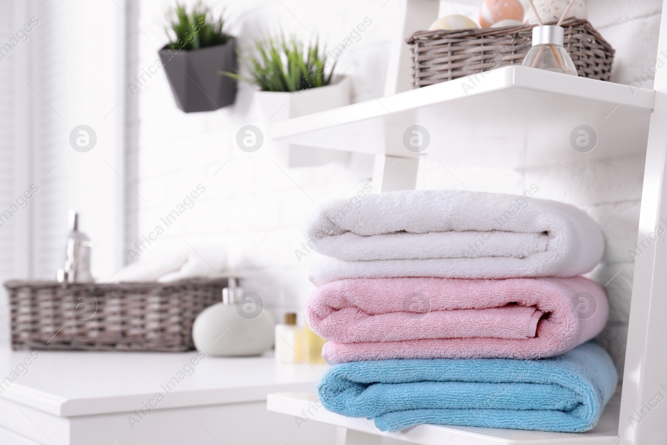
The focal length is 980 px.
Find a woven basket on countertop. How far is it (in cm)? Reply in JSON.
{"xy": [109, 315], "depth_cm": 167.5}
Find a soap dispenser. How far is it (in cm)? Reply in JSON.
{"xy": [234, 325], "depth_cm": 156.5}
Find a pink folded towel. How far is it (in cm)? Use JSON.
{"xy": [455, 317], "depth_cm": 100.7}
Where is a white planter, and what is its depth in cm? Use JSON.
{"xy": [303, 108], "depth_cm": 155.7}
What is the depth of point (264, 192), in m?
1.79
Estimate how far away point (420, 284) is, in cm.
103.1
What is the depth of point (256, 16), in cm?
184.2
